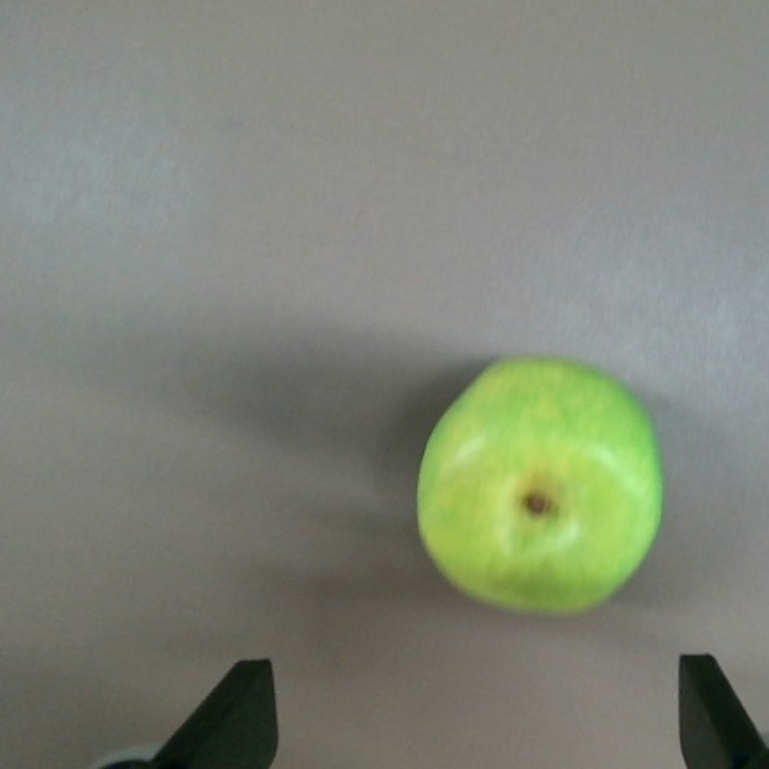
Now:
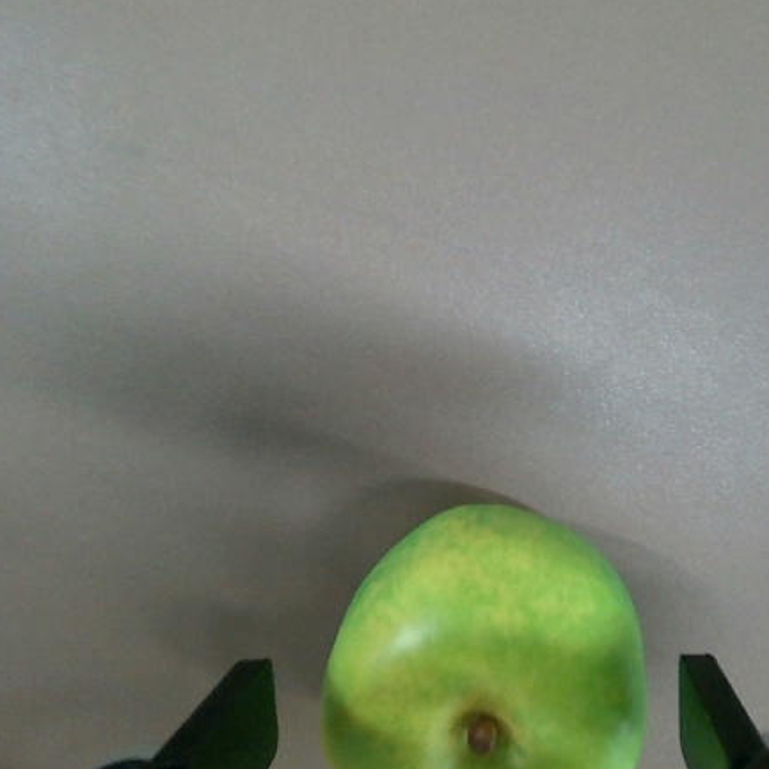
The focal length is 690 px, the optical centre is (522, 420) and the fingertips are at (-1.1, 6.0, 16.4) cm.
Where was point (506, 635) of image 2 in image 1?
[547, 422]
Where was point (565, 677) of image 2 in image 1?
[594, 447]
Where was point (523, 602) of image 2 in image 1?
[557, 399]
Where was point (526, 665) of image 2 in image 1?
[564, 441]
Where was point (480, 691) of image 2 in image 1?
[532, 463]
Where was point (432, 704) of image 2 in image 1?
[498, 478]
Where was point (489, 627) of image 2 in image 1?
[534, 417]
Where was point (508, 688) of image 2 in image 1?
[553, 459]
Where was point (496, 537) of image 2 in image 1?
[534, 363]
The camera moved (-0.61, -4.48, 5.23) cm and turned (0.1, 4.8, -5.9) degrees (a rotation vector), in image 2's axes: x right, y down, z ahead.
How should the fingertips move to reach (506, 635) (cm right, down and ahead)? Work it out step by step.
Match in image 1: (547, 422)
Lens distortion: small
With the camera's turn undone = (547, 422) rotated by (-0.1, -4.8, 5.9) degrees = (489, 423)
Parallax in y = 423 - 635 = -212 px
Pixels from centre = 423 - 420 = 3 px
Depth = (focal length * move down - pixels from centre * move ahead) / parallax = (690 * (-4.48) - 3 * 5.23) / (-212) = (-3091.2 - 15.69) / (-212) = -3106.89 / (-212) = 14.7 cm
Right of the camera = (x - centre x) * depth / focal length = (506 - 522) * 14.7 / 690 = -0.3 cm
Down from the camera = (y - centre y) * depth / focal length = (635 - 420) * 14.7 / 690 = 4.6 cm
Offset = (right, down, depth) - fingertips = (-0.3, 4.6, 14.7) - (-1.1, 6.0, 16.4) = (0.8, -1.4, -1.7) cm
Is that point where the fingertips would close? maybe
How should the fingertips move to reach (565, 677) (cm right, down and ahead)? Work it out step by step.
Match in image 1: (594, 447)
Lens distortion: small
With the camera's turn undone = (594, 447) rotated by (-0.1, -4.8, 5.9) degrees = (533, 452)
Parallax in y = 452 - 677 = -225 px
Pixels from centre = 452 - 420 = 32 px
Depth = (focal length * move down - pixels from centre * move ahead) / parallax = (690 * (-4.48) - 32 * 5.23) / (-225) = (-3091.2 - 167.36) / (-225) = -3258.56 / (-225) = 14.5 cm
Right of the camera = (x - centre x) * depth / focal length = (565 - 522) * 14.5 / 690 = 0.9 cm
Down from the camera = (y - centre y) * depth / focal length = (677 - 420) * 14.5 / 690 = 5.4 cm
Offset = (right, down, depth) - fingertips = (0.9, 5.4, 14.5) - (-1.1, 6.0, 16.4) = (2.0, -0.6, -1.9) cm
Is that point where the fingertips would close? yes
